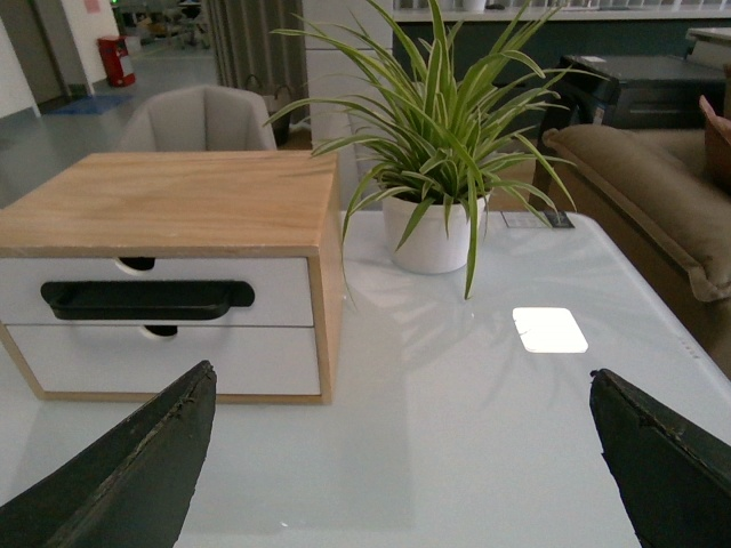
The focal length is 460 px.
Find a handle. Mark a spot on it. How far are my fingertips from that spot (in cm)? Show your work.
Where the fingertips would meet: pixel (401, 381), depth ≈ 10.0 cm
Handle: pixel (207, 299), depth ≈ 40.9 cm
Ahead = object depth − fingertip depth = 40.9 − 10.0 = 30.9 cm
Right of the fingertips ≈ -15.1 cm
Down from the fingertips ≈ -0.4 cm
Straight-line distance = √(ahead² + right² + down²) = √(30.9² + (-15.1)² + (-0.4)²) = 34.4 cm
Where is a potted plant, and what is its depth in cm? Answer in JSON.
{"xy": [435, 134], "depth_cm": 61.7}
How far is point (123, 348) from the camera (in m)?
0.465
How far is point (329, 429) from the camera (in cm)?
48.5
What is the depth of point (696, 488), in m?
0.072
